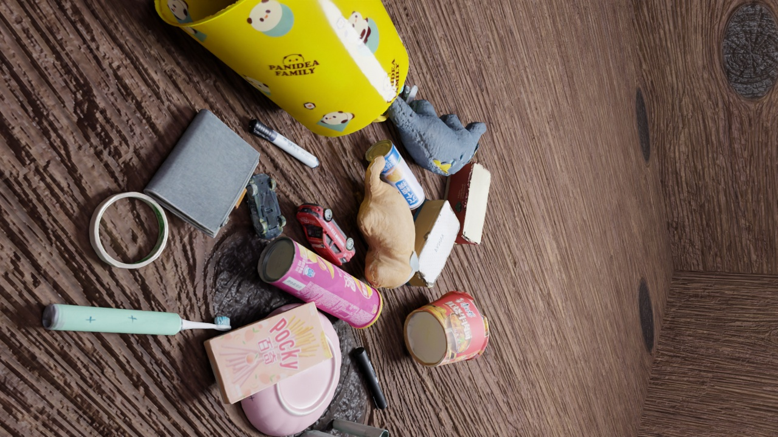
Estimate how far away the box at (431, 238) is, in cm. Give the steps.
Opposite edges: (438, 200), (431, 287)
True span across the view ≈ 17.0 cm
Span in the image = √((438 − 431)² + (287 − 200)²) = 87 px
Focal length ≈ 560 px
Depth = focal length × true span / span in the image = 560 × 17.0 / 87 = 109.4 cm
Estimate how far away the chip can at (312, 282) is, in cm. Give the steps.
Opposite edges: (261, 252), (380, 313)
True span across the view ≈ 19.9 cm
Span in the image = √((380 − 261)² + (313 − 252)²) = 134 px
Depth = focal length × true span / span in the image = 560 × 19.9 / 134 = 83.2 cm
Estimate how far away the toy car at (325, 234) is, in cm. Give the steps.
Opposite edges: (303, 203), (347, 262)
True span across the view ≈ 11.1 cm
Span in the image = √((347 − 303)² + (262 − 203)²) = 74 px
Depth = focal length × true span / span in the image = 560 × 11.1 / 74 = 84.0 cm
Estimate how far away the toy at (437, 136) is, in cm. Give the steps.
Opposite edges: (388, 111), (477, 147)
True span across the view ≈ 18.5 cm
Span in the image = √((477 − 388)² + (147 − 111)²) = 96 px
Depth = focal length × true span / span in the image = 560 × 18.5 / 96 = 107.9 cm
